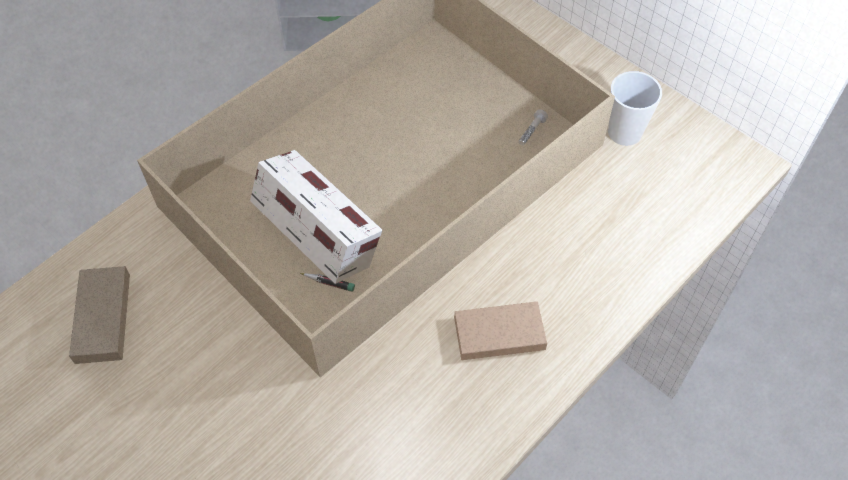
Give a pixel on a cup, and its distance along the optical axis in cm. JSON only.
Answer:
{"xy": [633, 95], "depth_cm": 152.1}

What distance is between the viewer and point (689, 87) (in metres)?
1.572

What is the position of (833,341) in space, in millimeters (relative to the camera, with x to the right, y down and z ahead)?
(1038, 257, 2391)

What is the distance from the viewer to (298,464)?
4.120ft

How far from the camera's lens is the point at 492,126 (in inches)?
61.37

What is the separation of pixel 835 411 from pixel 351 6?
5.708 ft

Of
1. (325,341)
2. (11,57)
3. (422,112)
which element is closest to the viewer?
(325,341)

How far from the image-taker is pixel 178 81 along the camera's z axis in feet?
9.434

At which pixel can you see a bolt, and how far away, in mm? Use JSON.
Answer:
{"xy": [538, 119], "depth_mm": 1544}

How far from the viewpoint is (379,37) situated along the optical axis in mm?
1607

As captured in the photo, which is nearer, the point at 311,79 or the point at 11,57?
the point at 311,79

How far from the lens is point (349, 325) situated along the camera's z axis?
128.0 cm

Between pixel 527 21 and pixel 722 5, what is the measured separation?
0.385 meters

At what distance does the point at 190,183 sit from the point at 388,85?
1.223ft

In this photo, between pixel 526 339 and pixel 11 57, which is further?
pixel 11 57

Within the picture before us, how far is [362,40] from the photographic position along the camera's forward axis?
157.7 centimetres

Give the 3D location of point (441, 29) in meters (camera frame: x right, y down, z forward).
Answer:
(0.031, -0.374, 1.678)

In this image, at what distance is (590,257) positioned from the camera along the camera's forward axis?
4.676 feet

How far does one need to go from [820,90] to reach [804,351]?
1.176 m
